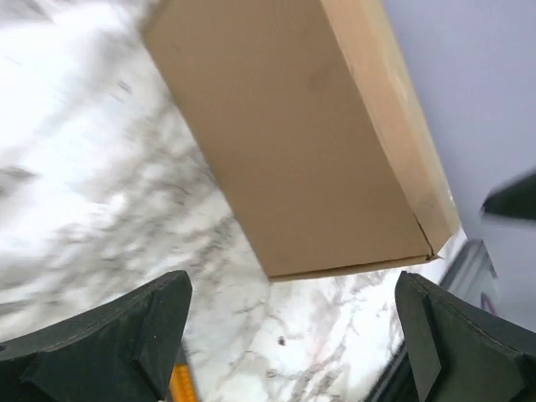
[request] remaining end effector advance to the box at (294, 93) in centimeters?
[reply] 16.2
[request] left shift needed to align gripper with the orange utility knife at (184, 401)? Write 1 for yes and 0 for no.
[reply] 1
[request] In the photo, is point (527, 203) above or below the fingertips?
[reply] above
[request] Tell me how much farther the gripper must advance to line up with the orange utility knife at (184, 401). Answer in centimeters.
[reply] 0.7
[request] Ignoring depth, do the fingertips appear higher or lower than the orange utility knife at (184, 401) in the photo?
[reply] higher
